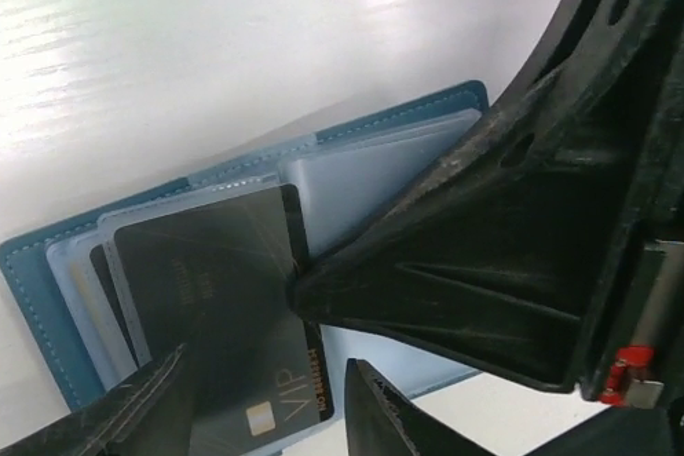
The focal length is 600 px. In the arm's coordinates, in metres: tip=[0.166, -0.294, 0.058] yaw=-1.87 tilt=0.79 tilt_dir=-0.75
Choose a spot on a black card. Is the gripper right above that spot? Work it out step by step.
Black card: pixel (214, 259)
Where the gripper would land: (224, 335)
Error right in the picture ≈ -0.003 m
Error up in the picture ≈ 0.023 m
Picture right, in the arm's axes = (cos(yaw), sin(yaw)) = (cos(-1.87), sin(-1.87)) = (-0.295, -0.956)
Picture up, in the arm's axes = (-sin(yaw), cos(yaw)) = (0.956, -0.295)
Move = error right × picture right + error up × picture up = -0.003 × (-0.295, -0.956) + 0.023 × (0.956, -0.295) = (0.023, -0.004) m
New position = tip + move = (0.166, -0.294) + (0.023, -0.004) = (0.189, -0.298) m
Length of the move = √(0.023² + (-0.004)²) = 0.023 m
Lined up (within 0.02 m)? 0.023 ≥ 0.02, so no
